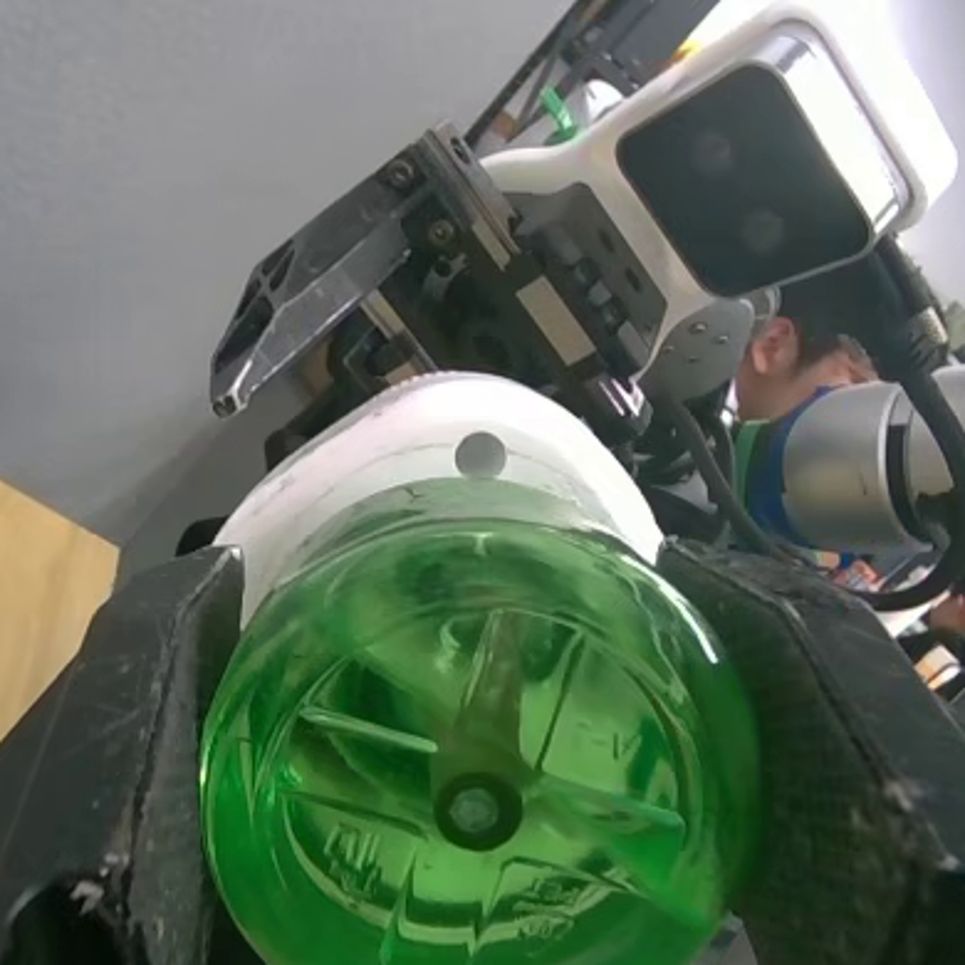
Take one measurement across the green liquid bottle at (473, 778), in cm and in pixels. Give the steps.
True size ≈ 4.4 cm
Edges: (259, 605), (692, 955)
Apparent size = sqrt((692 - 259)^2 + (955 - 605)^2) = 557 px
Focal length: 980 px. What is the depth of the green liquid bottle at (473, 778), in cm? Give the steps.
Depth = focal length * true size / apparent size = 980 * 4.4 / 557 = 7.7 cm
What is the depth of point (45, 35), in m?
0.626
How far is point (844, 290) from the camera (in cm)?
18.6
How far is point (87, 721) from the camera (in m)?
0.067
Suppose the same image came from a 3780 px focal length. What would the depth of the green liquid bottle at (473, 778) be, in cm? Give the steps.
Depth = focal length * true size / apparent size = 3780 * 4.4 / 557 = 29.9 cm
